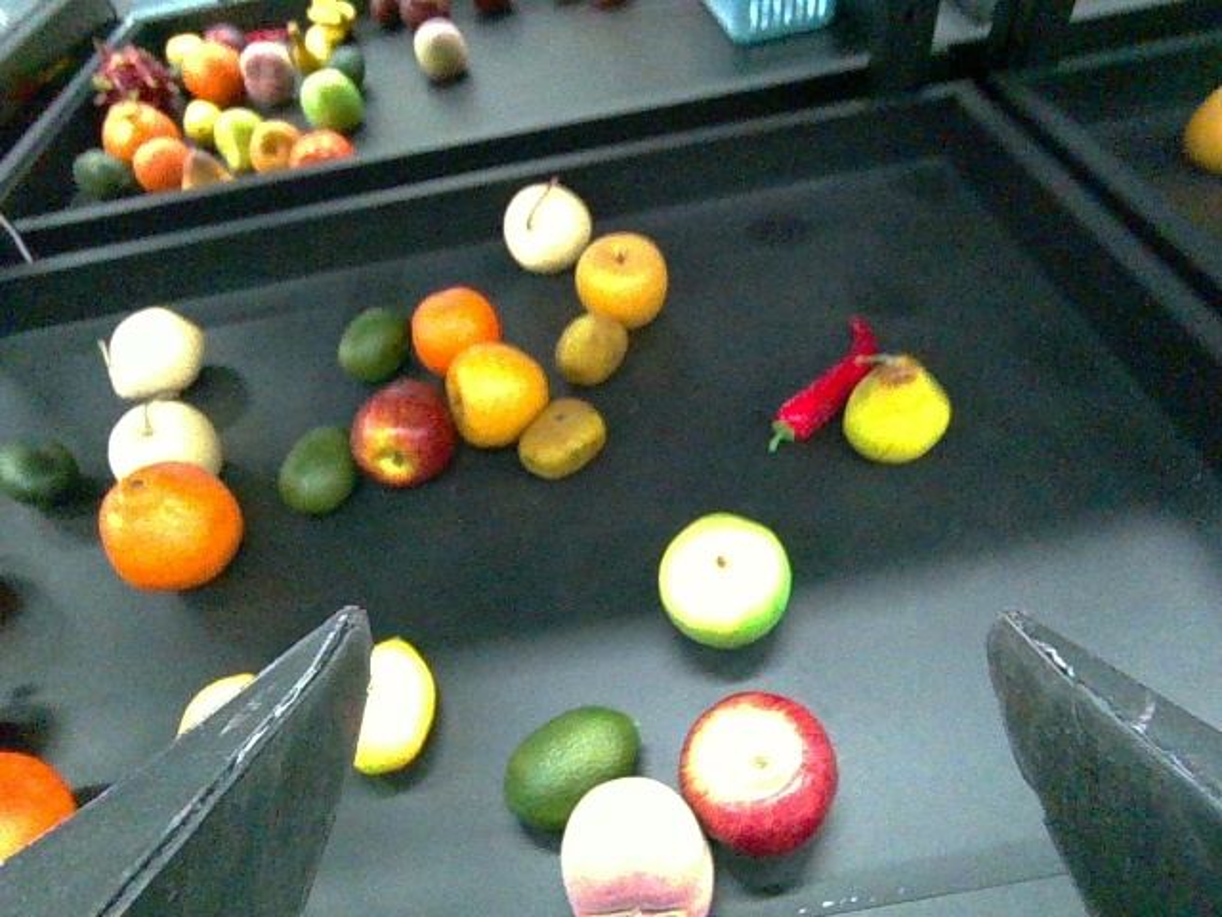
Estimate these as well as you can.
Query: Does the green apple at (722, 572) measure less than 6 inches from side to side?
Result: Yes.
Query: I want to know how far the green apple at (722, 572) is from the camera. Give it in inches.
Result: About 18.3 inches from the camera.
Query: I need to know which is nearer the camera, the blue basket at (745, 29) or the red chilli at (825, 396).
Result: The red chilli is closer to the camera.
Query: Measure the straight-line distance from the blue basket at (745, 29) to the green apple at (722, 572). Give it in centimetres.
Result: approx 97.8 centimetres
